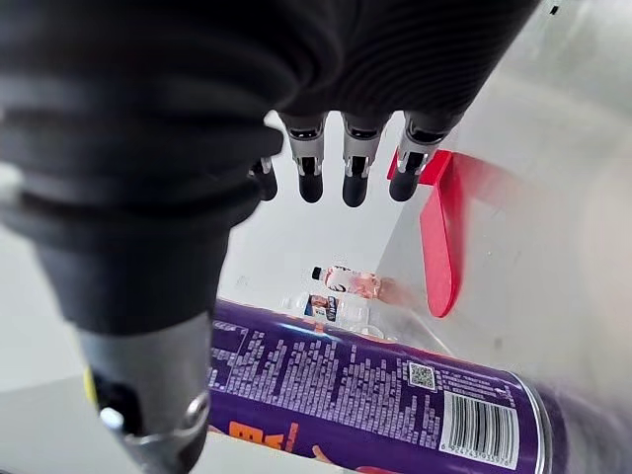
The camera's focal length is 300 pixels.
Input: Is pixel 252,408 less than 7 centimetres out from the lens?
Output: no
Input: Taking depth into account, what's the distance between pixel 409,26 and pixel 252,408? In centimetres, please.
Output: 13.5 centimetres
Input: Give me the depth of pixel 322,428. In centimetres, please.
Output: 12.3 centimetres
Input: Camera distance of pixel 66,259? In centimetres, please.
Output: 4.9 centimetres
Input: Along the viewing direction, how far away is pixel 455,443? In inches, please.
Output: 4.8 inches
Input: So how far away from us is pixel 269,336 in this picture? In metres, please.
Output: 0.135 metres
